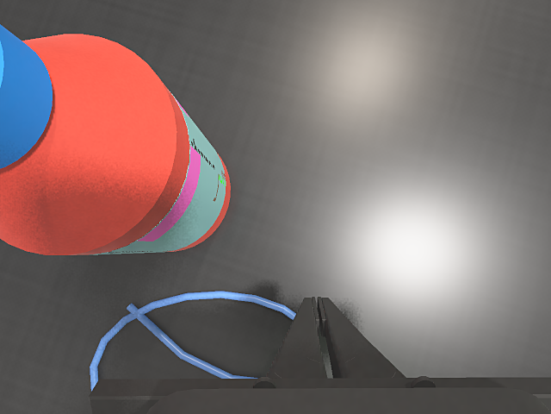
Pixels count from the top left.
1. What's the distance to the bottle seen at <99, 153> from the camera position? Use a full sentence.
The camera is separated from the bottle seen at <99, 153> by 87 millimetres.
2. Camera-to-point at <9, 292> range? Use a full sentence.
Measured from the camera, the point at <9, 292> is 195 millimetres away.
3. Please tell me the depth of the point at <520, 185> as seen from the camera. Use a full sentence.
In this image, the depth of the point at <520, 185> is roughly 191 millimetres.
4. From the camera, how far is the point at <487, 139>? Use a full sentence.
The point at <487, 139> has a depth from the camera of 194 millimetres.
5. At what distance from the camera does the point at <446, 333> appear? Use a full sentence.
The range from the camera to the point at <446, 333> is 184 millimetres.
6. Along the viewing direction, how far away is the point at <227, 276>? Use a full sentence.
From the lens, the point at <227, 276> is about 191 millimetres away.
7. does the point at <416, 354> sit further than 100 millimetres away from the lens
Yes
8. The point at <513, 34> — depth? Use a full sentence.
The z-distance from the camera to the point at <513, 34> is 199 millimetres.
